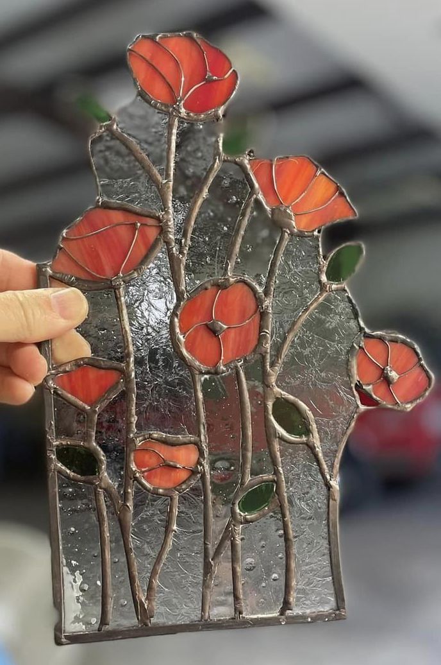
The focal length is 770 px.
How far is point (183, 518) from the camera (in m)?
0.375
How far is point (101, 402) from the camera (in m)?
0.369
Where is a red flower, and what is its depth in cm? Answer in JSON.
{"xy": [105, 244], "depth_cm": 36.9}
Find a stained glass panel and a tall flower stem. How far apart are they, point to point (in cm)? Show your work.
Stained glass panel: at (206, 372), depth: about 37.4 cm
Tall flower stem: at (273, 435), depth: about 37.9 cm
Gap in the image plane: about 4.5 cm
Depth gap = 37.9 - 37.4 = 0.5 cm
Total distance = sqrt(gap in the image plane^2 + depth gap^2) = sqrt(4.5^2 + 0.5^2) = 4.5 cm
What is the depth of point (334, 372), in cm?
38.7
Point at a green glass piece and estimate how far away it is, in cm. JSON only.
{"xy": [290, 418], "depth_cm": 38.3}
